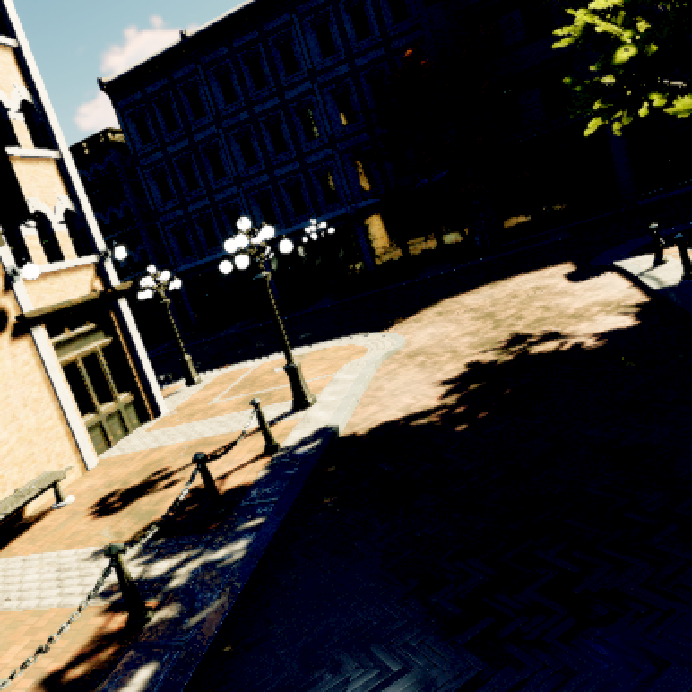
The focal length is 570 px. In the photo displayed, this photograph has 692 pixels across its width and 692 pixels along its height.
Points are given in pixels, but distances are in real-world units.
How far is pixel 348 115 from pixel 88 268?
55.9 feet

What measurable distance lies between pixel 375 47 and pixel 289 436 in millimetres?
21237

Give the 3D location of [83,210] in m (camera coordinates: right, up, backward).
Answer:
(-6.23, 3.20, -12.80)

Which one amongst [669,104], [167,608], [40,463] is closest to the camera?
[167,608]

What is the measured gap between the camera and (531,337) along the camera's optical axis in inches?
454

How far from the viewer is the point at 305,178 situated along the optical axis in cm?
2714

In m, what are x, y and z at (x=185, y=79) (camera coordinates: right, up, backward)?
(-7.88, 12.83, -27.05)

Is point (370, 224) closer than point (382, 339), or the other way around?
point (382, 339)

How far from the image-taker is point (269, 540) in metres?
6.20

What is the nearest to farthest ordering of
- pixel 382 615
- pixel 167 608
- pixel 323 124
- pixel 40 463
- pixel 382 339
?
1. pixel 382 615
2. pixel 167 608
3. pixel 40 463
4. pixel 382 339
5. pixel 323 124

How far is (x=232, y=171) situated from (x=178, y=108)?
407 cm

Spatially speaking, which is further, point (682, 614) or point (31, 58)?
point (31, 58)

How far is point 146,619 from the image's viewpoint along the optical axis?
5.25 meters

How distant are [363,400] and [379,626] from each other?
6166 millimetres

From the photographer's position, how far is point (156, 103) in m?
27.7

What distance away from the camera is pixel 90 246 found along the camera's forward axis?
1295 centimetres

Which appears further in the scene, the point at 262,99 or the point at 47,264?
the point at 262,99

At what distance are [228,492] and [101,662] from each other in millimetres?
3194

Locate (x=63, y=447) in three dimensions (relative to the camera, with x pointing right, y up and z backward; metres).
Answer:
(-5.61, -2.00, -10.58)

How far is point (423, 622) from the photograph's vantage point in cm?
462

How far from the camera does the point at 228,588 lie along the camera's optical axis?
18.0ft

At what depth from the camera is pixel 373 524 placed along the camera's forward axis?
629cm

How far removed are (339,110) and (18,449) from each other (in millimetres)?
21515
